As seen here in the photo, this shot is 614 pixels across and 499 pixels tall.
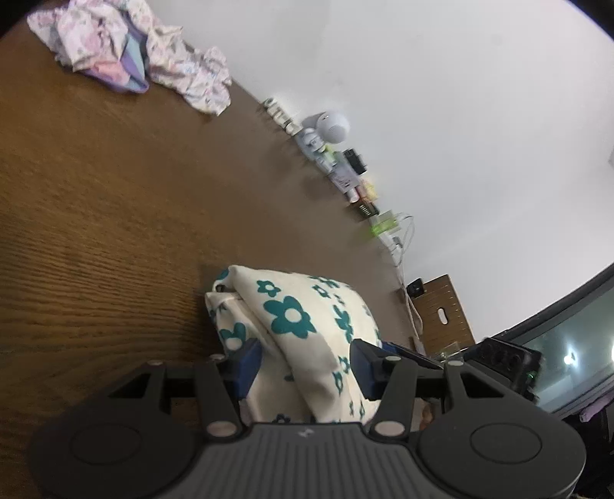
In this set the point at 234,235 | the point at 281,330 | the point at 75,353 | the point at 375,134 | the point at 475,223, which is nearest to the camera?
the point at 75,353

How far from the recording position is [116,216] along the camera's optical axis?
15.1 centimetres

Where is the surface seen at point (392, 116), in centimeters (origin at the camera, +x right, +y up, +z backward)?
(23.9, 45.3, -68.3)

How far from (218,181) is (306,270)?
0.499ft

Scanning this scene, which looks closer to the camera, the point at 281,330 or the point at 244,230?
the point at 281,330

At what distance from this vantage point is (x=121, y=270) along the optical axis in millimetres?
141

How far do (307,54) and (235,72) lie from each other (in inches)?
6.40

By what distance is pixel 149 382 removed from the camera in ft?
0.245

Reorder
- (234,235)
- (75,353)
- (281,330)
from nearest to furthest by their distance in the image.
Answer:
(75,353) → (281,330) → (234,235)

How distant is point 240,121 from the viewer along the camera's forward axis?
0.402m

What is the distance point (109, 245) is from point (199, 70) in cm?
29.3

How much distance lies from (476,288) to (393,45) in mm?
1338

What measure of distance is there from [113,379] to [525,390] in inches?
12.79

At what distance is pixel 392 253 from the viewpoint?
107.9 cm

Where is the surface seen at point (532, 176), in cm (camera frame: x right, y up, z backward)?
(113.5, 51.1, -103.1)

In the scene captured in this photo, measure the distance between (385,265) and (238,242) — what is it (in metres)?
0.664

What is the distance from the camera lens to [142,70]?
197mm

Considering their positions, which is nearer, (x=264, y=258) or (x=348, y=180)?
(x=264, y=258)

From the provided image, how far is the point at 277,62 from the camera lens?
48.4 cm

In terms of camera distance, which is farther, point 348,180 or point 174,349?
point 348,180

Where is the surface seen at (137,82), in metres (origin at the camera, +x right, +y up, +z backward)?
(-0.168, 0.195, -0.196)

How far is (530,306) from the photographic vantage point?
1.322m

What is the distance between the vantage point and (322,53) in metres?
0.483
